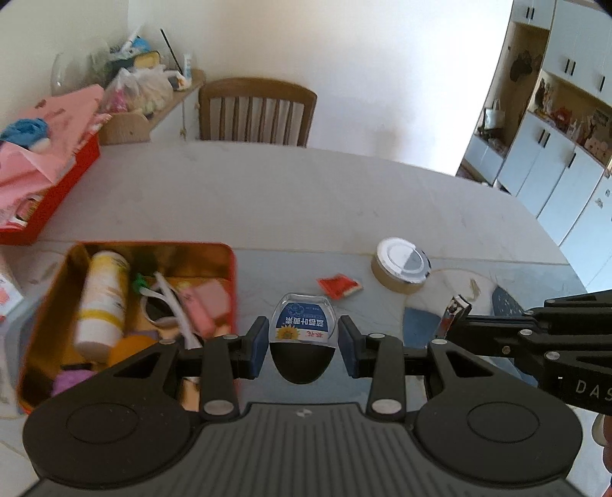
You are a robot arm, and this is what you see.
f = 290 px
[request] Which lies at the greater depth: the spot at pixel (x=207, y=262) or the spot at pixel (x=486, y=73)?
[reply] the spot at pixel (x=486, y=73)
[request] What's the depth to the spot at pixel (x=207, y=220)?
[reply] 37.8 cm
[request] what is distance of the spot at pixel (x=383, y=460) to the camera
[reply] 4.1 cm
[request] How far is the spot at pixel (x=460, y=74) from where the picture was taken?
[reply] 97.3 cm
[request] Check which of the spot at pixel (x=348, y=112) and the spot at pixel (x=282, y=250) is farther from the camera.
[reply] the spot at pixel (x=348, y=112)
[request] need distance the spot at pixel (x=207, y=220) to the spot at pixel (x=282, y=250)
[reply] 11.6 cm
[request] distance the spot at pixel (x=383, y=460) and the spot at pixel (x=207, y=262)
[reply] 26.6 cm
